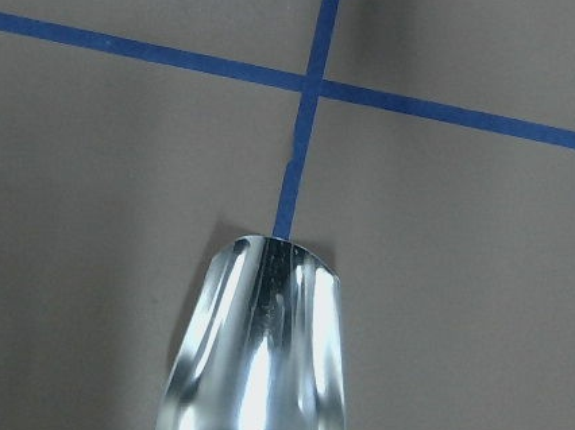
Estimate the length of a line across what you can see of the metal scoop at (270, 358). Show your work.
Real size ≈ 8.8 cm
Edges: (177, 358), (340, 358)
Apparent size = 340 − 177 = 163 px
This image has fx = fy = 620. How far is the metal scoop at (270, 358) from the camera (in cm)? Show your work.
Distance = focal length × real size / apparent size = 620 × 8.8 / 163 = 33.5 cm
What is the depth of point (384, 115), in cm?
35.9
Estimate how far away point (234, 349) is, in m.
0.329
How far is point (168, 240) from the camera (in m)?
0.355
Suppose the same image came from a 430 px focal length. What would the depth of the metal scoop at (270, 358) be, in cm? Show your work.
Distance = focal length × real size / apparent size = 430 × 8.8 / 163 = 23.2 cm
